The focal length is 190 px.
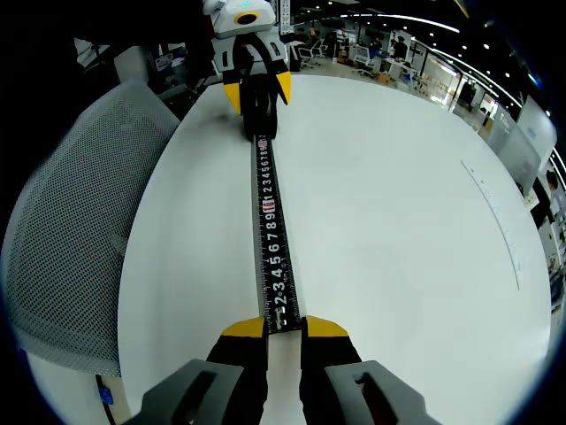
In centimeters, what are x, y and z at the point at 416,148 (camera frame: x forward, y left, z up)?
(24.9, -23.0, 13.5)

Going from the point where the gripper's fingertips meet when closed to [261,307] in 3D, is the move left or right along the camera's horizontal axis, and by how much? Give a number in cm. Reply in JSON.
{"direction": "left", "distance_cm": 2.2}

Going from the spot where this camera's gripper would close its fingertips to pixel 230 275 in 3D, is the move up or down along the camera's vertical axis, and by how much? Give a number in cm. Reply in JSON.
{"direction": "up", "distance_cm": 2.1}

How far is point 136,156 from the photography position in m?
0.212

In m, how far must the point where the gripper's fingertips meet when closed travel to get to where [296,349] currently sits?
0.030

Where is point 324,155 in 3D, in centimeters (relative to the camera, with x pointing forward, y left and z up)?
(21.9, -4.9, 8.7)

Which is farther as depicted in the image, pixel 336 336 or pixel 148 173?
pixel 148 173

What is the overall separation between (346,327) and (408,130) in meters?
0.371

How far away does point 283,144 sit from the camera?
22.8 cm

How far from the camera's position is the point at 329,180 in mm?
197

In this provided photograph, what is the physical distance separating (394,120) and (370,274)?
1.120 ft

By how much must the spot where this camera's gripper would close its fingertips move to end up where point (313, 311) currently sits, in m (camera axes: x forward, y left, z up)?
(0.004, -0.017, -0.003)

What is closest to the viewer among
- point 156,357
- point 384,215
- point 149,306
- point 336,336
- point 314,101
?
point 336,336

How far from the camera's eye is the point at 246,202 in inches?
7.10

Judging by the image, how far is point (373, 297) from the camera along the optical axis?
13.4cm

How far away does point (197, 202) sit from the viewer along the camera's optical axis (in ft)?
0.593

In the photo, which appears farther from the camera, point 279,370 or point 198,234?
point 198,234

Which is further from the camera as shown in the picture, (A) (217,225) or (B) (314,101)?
(B) (314,101)

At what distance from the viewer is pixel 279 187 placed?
0.190 m

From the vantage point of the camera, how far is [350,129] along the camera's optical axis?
0.844 ft

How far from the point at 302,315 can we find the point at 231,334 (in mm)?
66

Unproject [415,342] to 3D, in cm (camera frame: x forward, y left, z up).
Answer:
(11.0, -11.4, -10.2)

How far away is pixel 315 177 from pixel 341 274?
4.24 inches

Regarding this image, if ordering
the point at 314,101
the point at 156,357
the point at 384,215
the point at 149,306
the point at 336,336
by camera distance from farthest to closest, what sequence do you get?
the point at 314,101, the point at 384,215, the point at 149,306, the point at 156,357, the point at 336,336

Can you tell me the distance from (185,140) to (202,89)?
2.847 feet

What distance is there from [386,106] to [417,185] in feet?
0.919

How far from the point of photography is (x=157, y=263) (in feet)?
0.476
